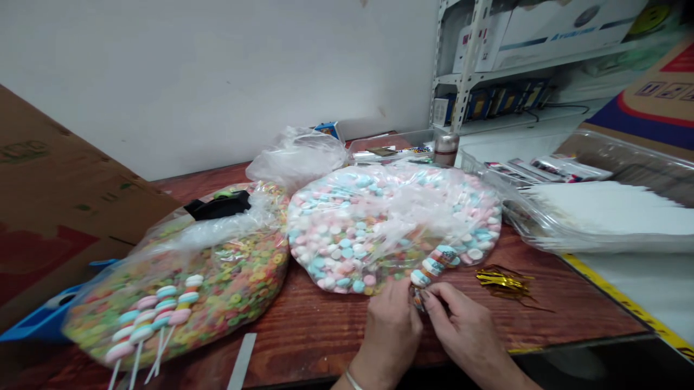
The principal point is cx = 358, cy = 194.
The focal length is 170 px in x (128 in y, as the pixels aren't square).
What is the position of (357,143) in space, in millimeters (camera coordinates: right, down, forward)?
(-4, -370, 938)

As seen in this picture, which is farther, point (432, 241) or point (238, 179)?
point (238, 179)

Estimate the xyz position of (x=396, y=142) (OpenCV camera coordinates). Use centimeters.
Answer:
(19.9, -35.5, 87.3)

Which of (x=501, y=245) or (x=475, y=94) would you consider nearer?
(x=501, y=245)

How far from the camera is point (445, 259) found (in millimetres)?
251

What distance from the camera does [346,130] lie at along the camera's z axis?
41.42 inches

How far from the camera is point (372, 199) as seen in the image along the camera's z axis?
467 millimetres

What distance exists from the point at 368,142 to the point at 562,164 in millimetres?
725

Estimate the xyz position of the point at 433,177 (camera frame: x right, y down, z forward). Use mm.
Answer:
(195, -57, 438)

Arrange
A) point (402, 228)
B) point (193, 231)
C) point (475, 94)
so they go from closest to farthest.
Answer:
point (402, 228) → point (193, 231) → point (475, 94)

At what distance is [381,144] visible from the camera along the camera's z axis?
891 millimetres

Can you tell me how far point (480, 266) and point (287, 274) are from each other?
429 millimetres

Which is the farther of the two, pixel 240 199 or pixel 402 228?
pixel 240 199

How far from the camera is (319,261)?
37.0 cm

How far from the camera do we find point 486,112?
35.81 inches

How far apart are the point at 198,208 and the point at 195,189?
672 mm

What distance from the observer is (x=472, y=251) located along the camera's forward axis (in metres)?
0.348

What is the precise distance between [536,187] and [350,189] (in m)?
0.493

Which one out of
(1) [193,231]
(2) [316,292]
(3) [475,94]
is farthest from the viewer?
(3) [475,94]

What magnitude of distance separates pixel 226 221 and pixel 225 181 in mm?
738

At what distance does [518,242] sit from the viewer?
0.377 metres

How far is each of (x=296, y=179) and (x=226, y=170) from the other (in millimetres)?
869

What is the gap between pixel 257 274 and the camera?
0.347m
